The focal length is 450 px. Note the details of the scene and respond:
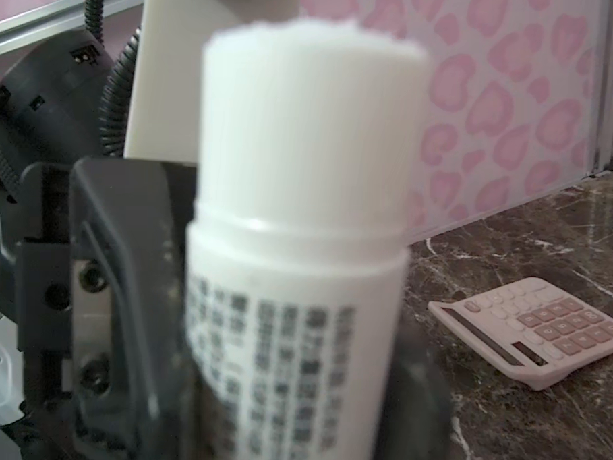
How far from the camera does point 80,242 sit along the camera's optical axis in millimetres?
95

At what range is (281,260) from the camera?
44 millimetres

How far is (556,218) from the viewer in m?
0.652

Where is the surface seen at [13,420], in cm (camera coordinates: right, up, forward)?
(-22.1, -13.4, 30.8)

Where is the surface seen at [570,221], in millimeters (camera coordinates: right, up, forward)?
(337, 7, 642)

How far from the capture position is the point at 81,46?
18.0 cm

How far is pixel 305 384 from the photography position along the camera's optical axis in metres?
0.046

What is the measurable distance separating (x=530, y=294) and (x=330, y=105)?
0.528 m

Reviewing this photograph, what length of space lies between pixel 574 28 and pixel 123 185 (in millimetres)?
780

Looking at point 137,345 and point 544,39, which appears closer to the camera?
point 137,345

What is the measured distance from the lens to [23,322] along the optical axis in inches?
4.29

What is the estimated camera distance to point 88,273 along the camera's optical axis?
0.330 feet

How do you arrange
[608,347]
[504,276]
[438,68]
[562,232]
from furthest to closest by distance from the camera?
[438,68], [562,232], [504,276], [608,347]

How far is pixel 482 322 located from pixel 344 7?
40.4 centimetres

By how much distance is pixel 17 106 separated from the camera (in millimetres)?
170

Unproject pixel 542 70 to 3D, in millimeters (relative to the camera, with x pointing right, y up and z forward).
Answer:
(332, 211, 720)

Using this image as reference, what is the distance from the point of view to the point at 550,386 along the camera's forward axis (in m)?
0.432

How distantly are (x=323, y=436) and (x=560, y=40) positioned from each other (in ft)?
2.596

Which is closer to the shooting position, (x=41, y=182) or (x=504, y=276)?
(x=41, y=182)

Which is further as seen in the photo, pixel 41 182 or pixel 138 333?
pixel 41 182

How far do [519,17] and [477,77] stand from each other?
0.083 meters

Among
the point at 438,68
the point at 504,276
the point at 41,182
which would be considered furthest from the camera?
the point at 438,68

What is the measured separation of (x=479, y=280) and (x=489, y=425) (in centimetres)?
20.3
